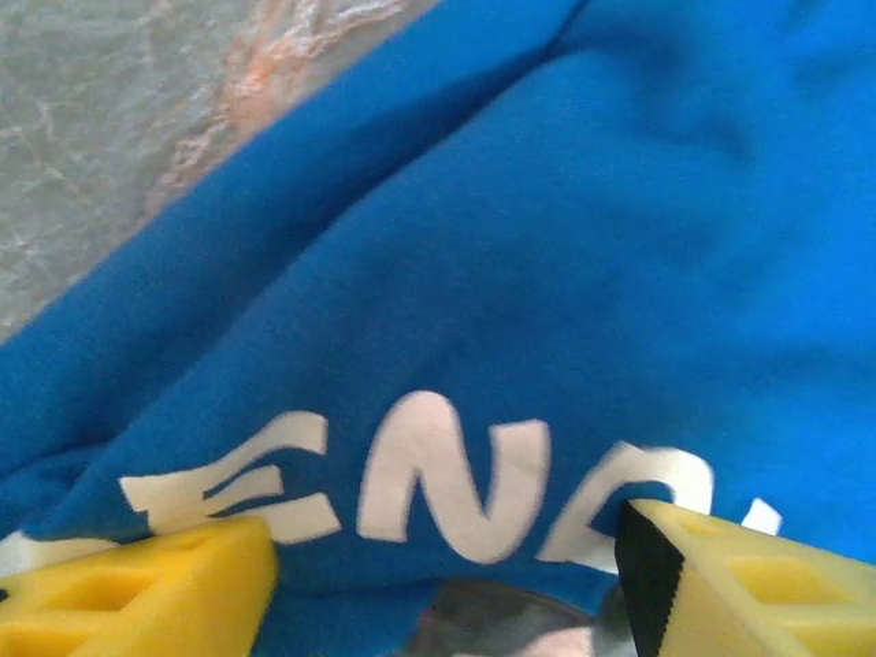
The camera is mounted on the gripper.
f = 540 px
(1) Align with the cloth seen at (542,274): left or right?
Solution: right
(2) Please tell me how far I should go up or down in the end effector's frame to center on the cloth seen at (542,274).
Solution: 4.1 cm up
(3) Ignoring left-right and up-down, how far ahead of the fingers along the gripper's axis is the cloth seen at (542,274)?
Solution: 1.8 cm
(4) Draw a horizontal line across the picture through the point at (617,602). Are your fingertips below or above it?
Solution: above
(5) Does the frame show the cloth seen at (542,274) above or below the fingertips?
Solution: above
